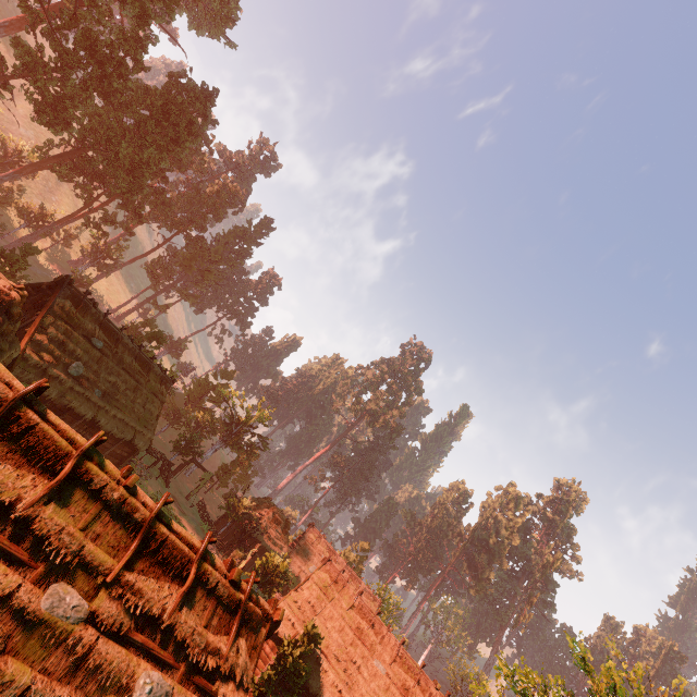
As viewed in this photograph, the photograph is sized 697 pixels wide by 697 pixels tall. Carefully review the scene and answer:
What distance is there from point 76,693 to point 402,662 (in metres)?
23.7

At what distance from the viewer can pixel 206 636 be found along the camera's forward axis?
865 centimetres

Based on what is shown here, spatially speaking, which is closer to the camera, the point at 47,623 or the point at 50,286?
the point at 47,623

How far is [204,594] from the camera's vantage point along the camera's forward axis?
9.14 m

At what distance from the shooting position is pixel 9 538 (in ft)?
21.7

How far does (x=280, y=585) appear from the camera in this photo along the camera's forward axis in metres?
27.4

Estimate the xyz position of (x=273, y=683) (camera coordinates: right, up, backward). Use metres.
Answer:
(-3.87, -17.39, -18.09)

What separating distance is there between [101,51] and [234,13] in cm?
2030

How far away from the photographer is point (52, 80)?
104 ft

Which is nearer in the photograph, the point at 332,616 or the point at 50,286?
the point at 50,286

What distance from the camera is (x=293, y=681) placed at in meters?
19.0

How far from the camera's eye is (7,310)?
14930 millimetres

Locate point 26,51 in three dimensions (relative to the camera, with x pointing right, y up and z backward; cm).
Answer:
(-2669, 2462, -2891)

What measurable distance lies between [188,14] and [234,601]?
6574 centimetres

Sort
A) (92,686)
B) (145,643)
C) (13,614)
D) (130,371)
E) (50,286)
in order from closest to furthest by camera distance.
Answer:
1. (13,614)
2. (92,686)
3. (145,643)
4. (50,286)
5. (130,371)

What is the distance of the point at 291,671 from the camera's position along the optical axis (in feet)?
64.8

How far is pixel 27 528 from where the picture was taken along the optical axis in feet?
22.5

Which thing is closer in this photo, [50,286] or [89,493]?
[89,493]

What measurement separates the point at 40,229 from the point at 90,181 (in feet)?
28.0

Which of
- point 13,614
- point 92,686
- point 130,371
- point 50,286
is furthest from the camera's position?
point 130,371

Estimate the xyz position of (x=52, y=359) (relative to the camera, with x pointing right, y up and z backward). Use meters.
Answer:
(-16.84, -0.65, -19.84)

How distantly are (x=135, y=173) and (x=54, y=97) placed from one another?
8580 millimetres

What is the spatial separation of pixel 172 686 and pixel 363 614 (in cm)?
2128
